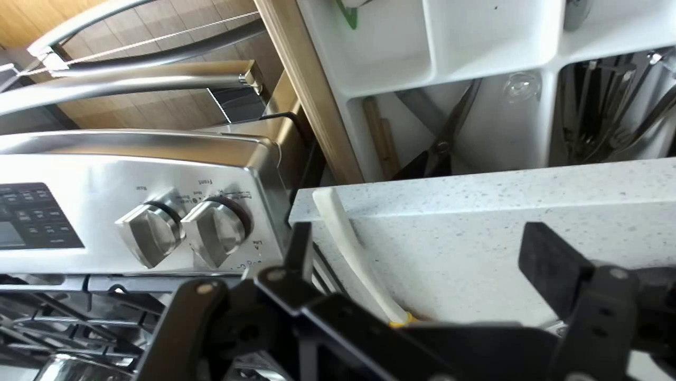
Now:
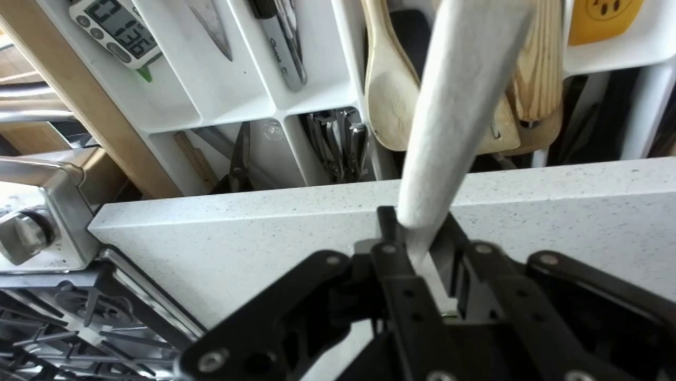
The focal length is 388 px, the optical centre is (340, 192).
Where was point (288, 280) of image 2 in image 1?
on the gripper
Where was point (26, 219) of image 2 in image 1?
[222, 208]
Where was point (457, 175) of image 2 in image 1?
moved
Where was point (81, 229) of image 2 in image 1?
[281, 221]
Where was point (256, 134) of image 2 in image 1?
[482, 95]
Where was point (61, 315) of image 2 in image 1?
hidden
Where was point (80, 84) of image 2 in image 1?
[295, 28]
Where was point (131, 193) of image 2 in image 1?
[312, 176]
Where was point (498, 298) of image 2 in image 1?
on the gripper
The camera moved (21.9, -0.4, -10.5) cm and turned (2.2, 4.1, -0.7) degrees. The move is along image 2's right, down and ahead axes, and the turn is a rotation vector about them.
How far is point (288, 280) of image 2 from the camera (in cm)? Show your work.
In image 1: it moves with the camera, so can't triangulate
Depth ≈ 11.0 cm
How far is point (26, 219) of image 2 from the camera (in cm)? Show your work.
In image 1: (222, 208)
Lens distortion: small
Corrected for the turn = (222, 208) rotated by (-2.2, -4.1, 0.7) degrees = (190, 222)
Disparity in x = 190 - 26 = 164 px
Pixels from centre = 190 - 340 = -150 px
Depth = (focal length × move right - pixels from centre × move ahead) / disparity = (388 × 21.9 - (-150) × (-10.5)) / 164 = (8497.2 - 1575) / 164 = 6922.2 / 164 = 42.2 cm
